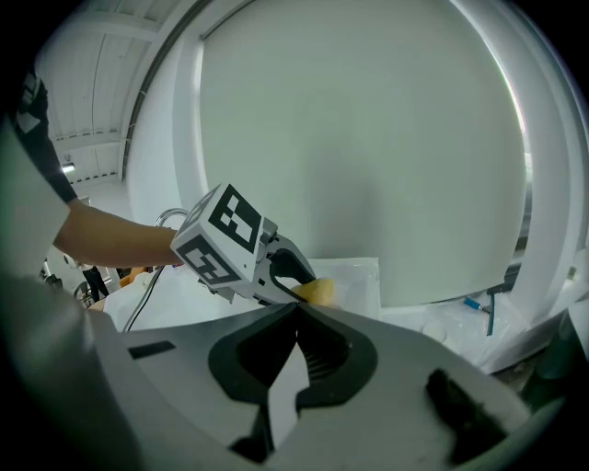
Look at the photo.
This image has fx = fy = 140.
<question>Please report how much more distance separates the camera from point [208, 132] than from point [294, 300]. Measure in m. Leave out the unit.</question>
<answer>0.400</answer>
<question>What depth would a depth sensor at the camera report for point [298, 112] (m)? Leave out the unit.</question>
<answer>0.415</answer>
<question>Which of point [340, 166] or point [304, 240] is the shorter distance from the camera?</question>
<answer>point [340, 166]</answer>
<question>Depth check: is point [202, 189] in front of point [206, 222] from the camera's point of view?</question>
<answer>no</answer>
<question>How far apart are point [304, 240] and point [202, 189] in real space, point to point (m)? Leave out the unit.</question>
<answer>0.613</answer>
